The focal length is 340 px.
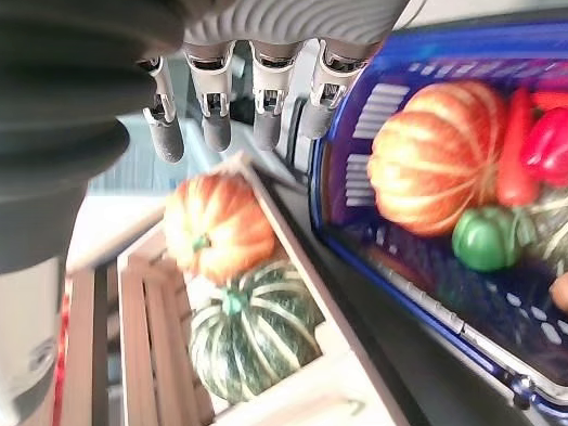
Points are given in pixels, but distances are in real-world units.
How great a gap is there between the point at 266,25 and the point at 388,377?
0.43 m

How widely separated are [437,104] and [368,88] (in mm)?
116

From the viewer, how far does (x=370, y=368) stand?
16.34 inches

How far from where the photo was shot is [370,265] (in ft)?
1.68

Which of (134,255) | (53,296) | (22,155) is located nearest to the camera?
(22,155)

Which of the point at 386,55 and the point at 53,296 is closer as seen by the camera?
the point at 53,296

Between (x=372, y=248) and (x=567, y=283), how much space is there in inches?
8.68

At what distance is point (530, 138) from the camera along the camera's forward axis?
0.47 metres

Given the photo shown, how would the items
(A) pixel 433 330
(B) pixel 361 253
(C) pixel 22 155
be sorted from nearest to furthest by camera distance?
(C) pixel 22 155 → (A) pixel 433 330 → (B) pixel 361 253

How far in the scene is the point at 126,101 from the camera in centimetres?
6.3

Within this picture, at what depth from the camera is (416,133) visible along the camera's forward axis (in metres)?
0.51

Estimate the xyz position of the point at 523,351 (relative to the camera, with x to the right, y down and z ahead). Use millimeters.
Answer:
(236, 139, 364)

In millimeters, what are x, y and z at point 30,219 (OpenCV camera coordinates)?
(-47, 1, 60)

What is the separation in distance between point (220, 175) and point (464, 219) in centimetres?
39.9

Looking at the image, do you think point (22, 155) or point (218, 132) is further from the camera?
point (218, 132)

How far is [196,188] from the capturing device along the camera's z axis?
24.32 inches

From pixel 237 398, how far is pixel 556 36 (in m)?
0.52

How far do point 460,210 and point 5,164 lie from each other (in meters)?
0.56

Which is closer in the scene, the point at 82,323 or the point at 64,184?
the point at 64,184

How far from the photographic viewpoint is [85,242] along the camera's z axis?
75.9 cm

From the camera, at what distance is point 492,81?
519 millimetres

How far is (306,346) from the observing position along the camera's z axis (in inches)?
17.69

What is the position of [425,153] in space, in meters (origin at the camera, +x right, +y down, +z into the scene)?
(0.194, -0.082, 0.508)
